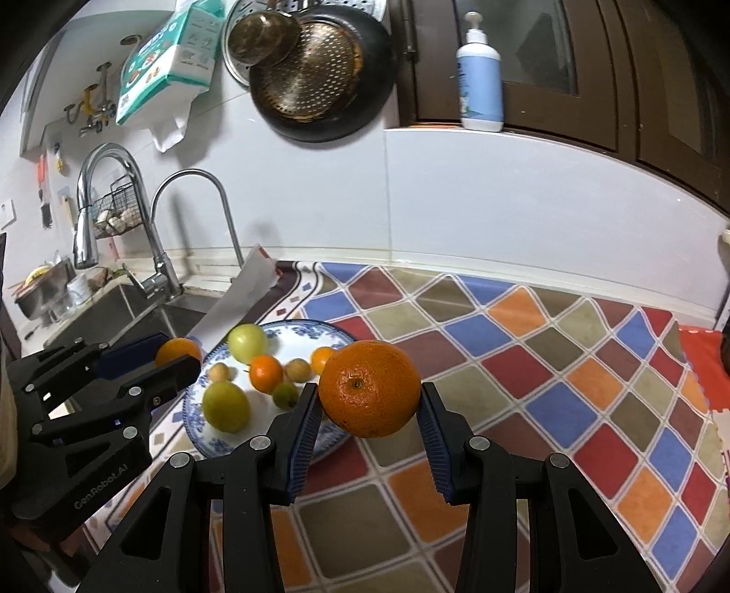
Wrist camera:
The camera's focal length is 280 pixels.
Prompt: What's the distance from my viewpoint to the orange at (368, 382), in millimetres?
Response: 104mm.

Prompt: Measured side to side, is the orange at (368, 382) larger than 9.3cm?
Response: No.

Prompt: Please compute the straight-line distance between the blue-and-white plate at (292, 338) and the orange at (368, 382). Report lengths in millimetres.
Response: 270mm.

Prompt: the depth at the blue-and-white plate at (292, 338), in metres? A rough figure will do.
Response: 0.35m.

